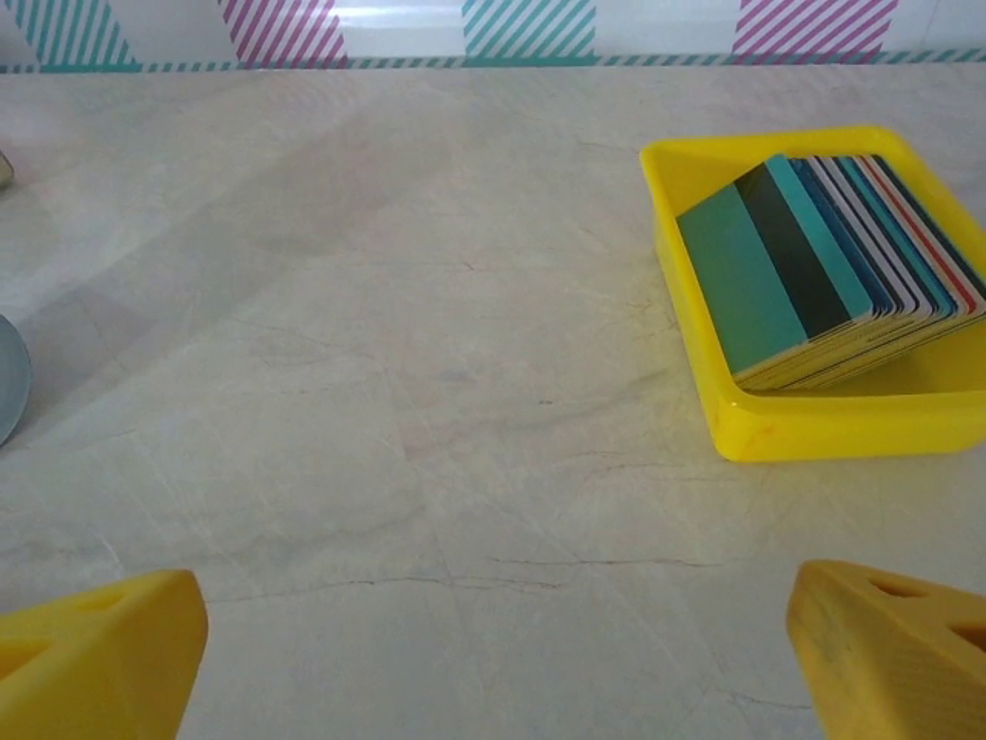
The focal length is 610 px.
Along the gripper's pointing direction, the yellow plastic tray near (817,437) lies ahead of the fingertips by 0.080 m.
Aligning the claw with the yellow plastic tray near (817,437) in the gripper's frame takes 0.094 m to the right and 0.021 m down.
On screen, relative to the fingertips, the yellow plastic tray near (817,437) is higher.
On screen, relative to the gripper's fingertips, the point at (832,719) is lower.
